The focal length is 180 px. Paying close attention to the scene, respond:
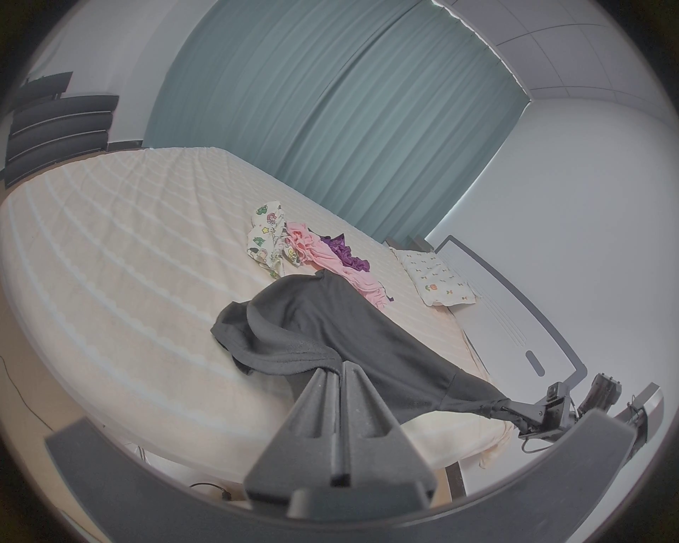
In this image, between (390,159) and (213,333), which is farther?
(390,159)

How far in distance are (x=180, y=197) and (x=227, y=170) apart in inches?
19.37

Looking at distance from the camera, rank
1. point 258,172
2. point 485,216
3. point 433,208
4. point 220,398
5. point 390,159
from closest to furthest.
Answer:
point 220,398 < point 258,172 < point 485,216 < point 390,159 < point 433,208

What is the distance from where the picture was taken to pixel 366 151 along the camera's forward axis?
141.1 centimetres

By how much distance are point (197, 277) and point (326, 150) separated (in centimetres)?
152.3

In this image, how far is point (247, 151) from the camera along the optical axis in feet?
4.390

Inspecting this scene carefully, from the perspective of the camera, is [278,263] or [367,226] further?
[367,226]

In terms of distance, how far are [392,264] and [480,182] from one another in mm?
1343

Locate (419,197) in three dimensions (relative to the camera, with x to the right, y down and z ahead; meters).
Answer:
(0.803, -0.738, 1.654)

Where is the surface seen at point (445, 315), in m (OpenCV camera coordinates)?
(0.714, 0.291, 1.098)

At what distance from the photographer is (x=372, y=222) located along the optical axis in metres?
1.783

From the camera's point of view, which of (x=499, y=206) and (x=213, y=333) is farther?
(x=499, y=206)

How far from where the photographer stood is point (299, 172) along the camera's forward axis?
1.489 m

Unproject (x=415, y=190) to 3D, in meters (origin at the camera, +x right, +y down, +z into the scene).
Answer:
(0.745, -0.794, 1.611)

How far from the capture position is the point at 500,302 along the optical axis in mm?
880

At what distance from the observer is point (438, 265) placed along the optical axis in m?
1.351

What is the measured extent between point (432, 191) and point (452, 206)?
302mm

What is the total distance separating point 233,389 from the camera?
213mm

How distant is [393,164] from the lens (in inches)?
58.23

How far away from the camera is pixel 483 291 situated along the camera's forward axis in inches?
40.02

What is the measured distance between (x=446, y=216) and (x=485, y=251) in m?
0.726

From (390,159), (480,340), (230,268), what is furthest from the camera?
(390,159)

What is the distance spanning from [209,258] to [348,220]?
5.004 feet
